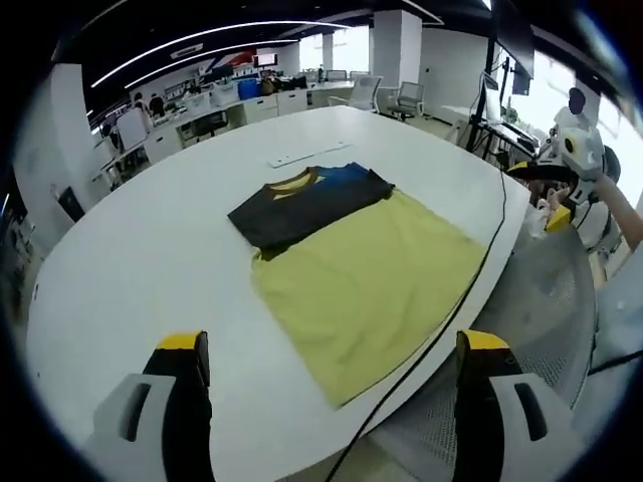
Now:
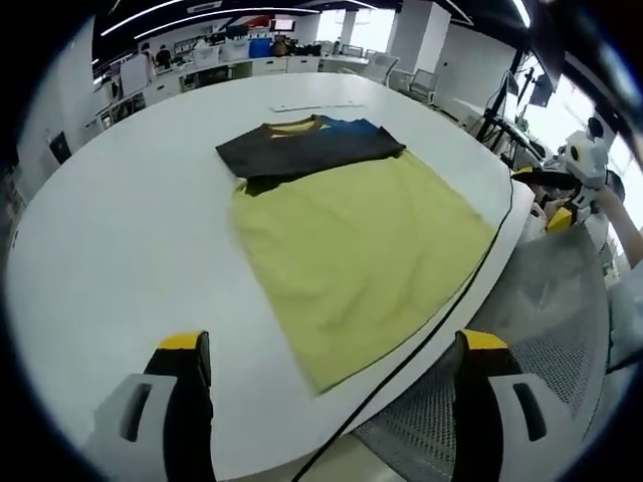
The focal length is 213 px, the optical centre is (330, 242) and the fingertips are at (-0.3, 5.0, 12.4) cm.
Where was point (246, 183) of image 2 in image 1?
[260, 251]
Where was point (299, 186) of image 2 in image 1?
[306, 245]
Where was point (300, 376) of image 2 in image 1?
[323, 395]
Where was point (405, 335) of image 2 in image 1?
[404, 357]
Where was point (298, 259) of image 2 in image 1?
[312, 311]
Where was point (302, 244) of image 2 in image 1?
[314, 299]
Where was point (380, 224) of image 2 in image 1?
[376, 270]
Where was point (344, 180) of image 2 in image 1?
[343, 232]
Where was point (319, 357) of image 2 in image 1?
[336, 380]
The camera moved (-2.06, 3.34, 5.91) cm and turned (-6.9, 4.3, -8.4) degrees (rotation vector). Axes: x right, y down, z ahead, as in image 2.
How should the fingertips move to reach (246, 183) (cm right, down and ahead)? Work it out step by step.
In image 1: (260, 251)
Lens distortion: too large to triangulate
Depth ≈ 24.7 cm
Right of the camera ≈ -10.6 cm
Down from the camera ≈ -7.6 cm
Offset = (right, down, depth) - fingertips = (-10.6, -7.6, 24.7) - (-0.3, 5.0, 12.4) = (-10.3, -12.6, 12.3) cm
Would the fingertips close on that exact spot? no
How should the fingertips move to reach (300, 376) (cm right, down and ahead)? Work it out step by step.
In image 1: (323, 395)
Lens distortion: too large to triangulate
Depth ≈ 14.8 cm
Right of the camera ≈ -2.4 cm
Down from the camera ≈ 10.9 cm
Offset = (right, down, depth) - fingertips = (-2.4, 10.9, 14.8) - (-0.3, 5.0, 12.4) = (-2.1, 5.9, 2.4) cm
Would the fingertips close on that exact spot? no
